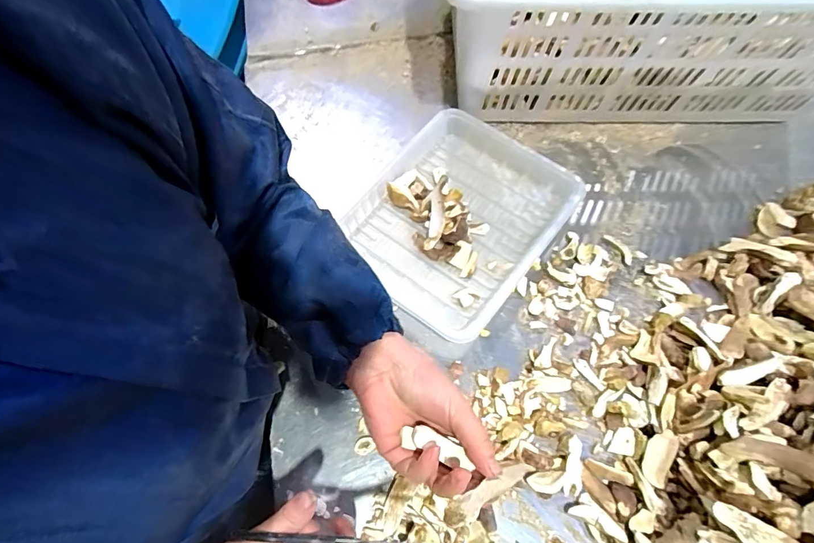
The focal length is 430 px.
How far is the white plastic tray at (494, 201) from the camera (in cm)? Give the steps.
Endpoints: (535, 151), (401, 322)
Physical size ~ 25.4 cm
Size in the image = sqrt((535 - 401)**2 + (322 - 151)**2) = 217 px
Depth = focal length * physical size / size in the image = 430 * 25.4 / 217 = 50.3 cm
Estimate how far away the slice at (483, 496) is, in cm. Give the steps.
Endpoints: (447, 519), (529, 467)
Physical size ~ 6.3 cm
Size in the image = sqrt((529 - 447)**2 + (519 - 467)**2) = 97 px
Depth = focal length * physical size / size in the image = 430 * 6.3 / 97 = 27.9 cm
